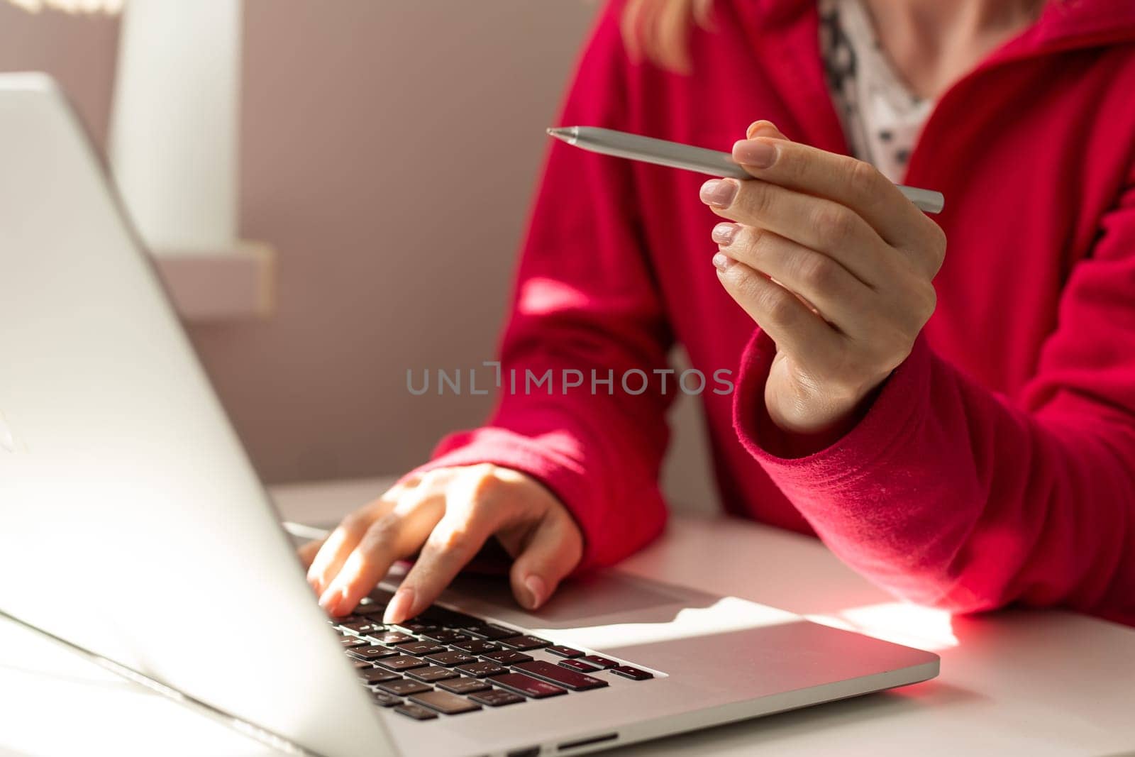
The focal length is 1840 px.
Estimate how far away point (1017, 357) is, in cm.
99.0
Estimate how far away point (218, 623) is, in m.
0.582
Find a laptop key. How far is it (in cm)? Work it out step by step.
Position in the image: (561, 675)
Edge pixels: (494, 679), (606, 684)
Size in pixels = sqrt((606 - 494)**2 + (684 - 679)**2) = 112 px
Real size ~ 4.0 cm
Depth = focal length * real size / size in pixels = 1840 * 4.0 / 112 = 65.7 cm
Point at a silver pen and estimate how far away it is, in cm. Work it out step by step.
Position in the image: (691, 157)
Edge pixels: (548, 130), (943, 201)
Size in pixels = sqrt((943 - 548)**2 + (201 - 130)**2) = 401 px
Real size ~ 13.8 cm
Depth = focal length * real size / size in pixels = 1840 * 13.8 / 401 = 63.3 cm
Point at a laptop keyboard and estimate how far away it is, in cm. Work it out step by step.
Position in the image: (464, 662)
Edge pixels: (344, 648), (650, 677)
Size in pixels = sqrt((650 - 344)**2 + (677 - 648)**2) = 307 px
Real size ~ 11.1 cm
Depth = focal length * real size / size in pixels = 1840 * 11.1 / 307 = 66.5 cm
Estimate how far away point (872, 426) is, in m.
0.714
